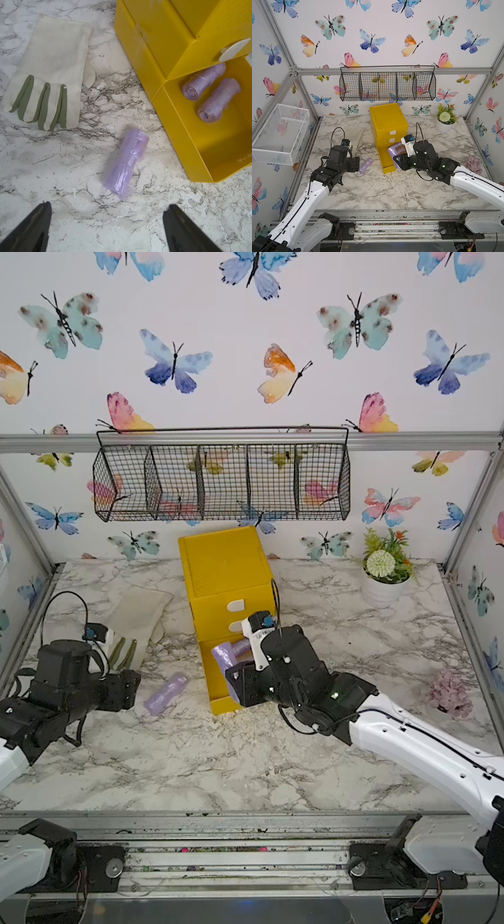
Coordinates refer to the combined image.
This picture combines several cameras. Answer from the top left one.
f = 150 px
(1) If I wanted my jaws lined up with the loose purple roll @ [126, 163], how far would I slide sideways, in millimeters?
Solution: 33 millimeters to the right
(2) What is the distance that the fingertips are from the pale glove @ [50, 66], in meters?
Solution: 0.303 meters
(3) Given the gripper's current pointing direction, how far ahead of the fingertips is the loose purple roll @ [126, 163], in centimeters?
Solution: 12.8 centimeters
